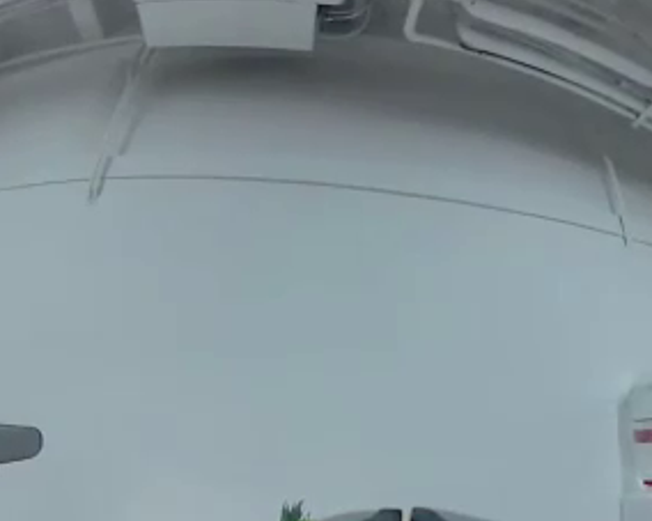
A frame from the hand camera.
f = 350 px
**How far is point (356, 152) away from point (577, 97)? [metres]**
1.76 metres or so.

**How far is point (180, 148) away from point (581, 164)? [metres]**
2.11 metres or so.

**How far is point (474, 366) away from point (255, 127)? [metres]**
1.43 metres or so.

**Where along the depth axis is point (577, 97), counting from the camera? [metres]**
Approximately 2.03 metres.

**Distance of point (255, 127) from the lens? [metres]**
Its depth is about 1.68 metres.

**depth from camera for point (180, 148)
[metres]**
1.62 metres, roughly.

